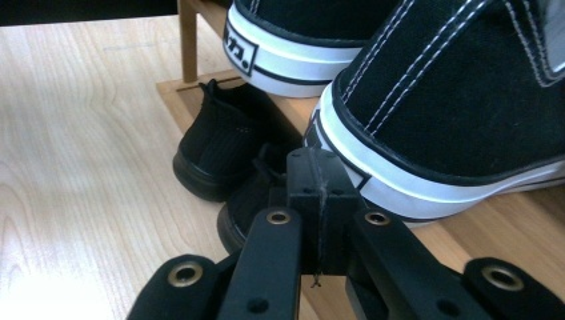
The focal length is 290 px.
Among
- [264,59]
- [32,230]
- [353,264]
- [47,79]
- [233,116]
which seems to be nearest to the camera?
[353,264]

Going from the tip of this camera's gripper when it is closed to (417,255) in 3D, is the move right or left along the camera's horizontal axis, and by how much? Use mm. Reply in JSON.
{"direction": "right", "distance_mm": 20}

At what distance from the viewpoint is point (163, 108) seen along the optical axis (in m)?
0.384

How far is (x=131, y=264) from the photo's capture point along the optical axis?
0.261 metres

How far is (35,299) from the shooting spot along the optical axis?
0.754ft

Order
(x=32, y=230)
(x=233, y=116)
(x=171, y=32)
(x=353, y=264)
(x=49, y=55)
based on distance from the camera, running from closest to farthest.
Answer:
(x=353, y=264) → (x=233, y=116) → (x=32, y=230) → (x=49, y=55) → (x=171, y=32)

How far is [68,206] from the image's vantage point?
27.9cm

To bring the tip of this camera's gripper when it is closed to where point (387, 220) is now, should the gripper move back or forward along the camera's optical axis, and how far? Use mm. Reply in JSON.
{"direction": "back", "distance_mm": 38}

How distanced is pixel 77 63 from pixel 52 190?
20.8 centimetres

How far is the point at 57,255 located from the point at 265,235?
27.3 centimetres

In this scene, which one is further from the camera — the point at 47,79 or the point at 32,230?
the point at 47,79

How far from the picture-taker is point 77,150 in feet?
1.045

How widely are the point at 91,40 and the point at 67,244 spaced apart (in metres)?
0.326

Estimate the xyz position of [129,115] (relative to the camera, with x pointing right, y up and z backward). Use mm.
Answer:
(-192, 56, -364)

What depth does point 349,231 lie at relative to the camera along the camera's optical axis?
78 millimetres

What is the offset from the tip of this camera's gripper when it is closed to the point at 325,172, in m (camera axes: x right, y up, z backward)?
(0.006, 0.002, 0.017)

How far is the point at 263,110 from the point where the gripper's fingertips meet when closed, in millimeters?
152

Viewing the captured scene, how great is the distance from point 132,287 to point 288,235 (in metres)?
0.243

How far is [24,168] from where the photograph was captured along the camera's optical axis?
0.292 metres

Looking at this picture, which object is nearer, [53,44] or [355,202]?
[355,202]

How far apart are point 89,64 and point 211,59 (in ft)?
0.562

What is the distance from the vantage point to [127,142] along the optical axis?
34.0 centimetres

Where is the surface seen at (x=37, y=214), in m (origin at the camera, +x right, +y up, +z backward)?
(-0.228, -0.051, -0.268)

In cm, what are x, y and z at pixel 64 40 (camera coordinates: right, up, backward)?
(-31.9, 17.4, -42.1)

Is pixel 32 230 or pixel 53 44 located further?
pixel 53 44

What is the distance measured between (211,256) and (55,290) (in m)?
0.126

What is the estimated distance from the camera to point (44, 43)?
408mm
